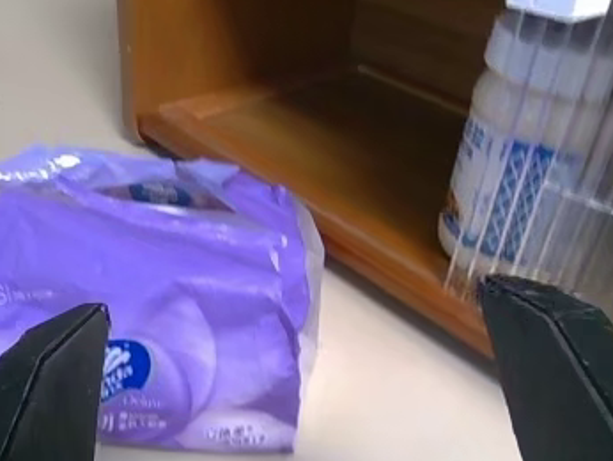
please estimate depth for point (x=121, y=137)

40.6 centimeters.

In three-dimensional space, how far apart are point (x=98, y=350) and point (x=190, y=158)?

23.1 centimeters.

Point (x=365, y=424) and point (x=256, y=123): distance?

18.0 centimeters.

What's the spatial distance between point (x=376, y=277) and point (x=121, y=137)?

20.4 centimeters.

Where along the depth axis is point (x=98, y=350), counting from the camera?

10.4 centimeters.

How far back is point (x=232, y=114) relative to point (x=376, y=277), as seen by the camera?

9.6 centimeters.

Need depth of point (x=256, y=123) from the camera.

36.3 centimeters.

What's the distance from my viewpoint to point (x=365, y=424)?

23.7 centimeters.

